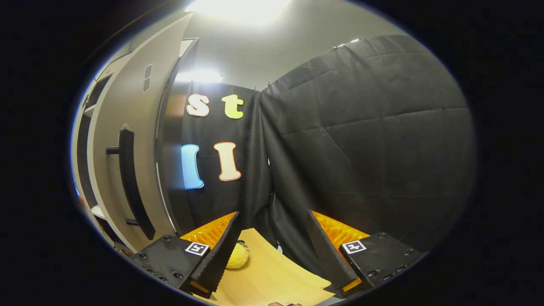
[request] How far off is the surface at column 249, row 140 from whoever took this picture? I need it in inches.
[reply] I'd say 41.7 in.
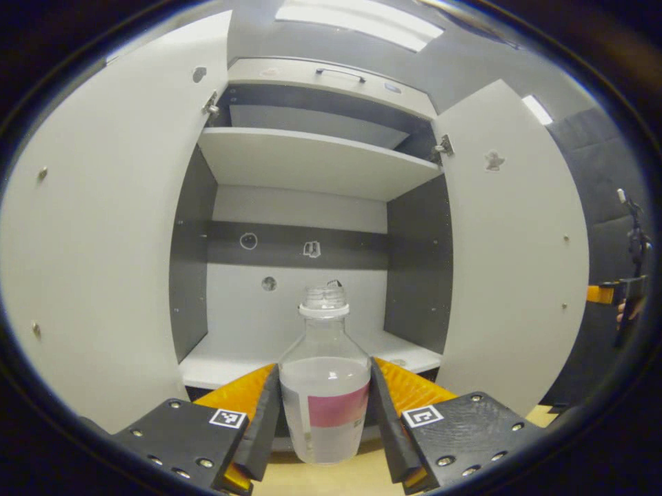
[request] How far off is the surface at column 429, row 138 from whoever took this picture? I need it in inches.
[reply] I'd say 17.9 in.
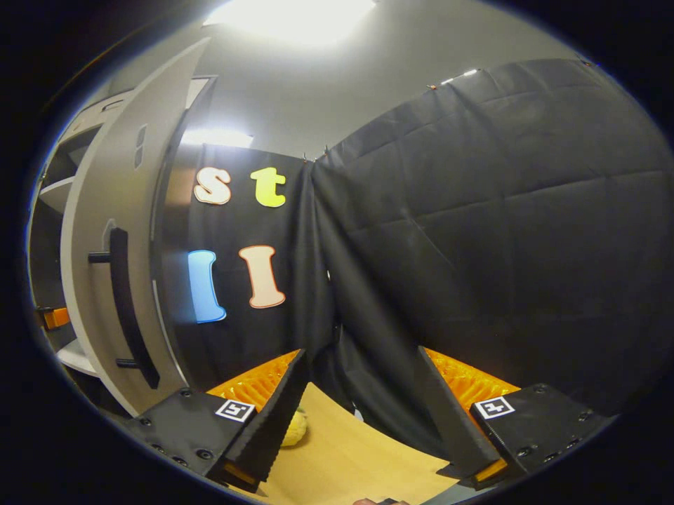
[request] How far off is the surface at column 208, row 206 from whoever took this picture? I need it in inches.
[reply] I'd say 31.8 in.
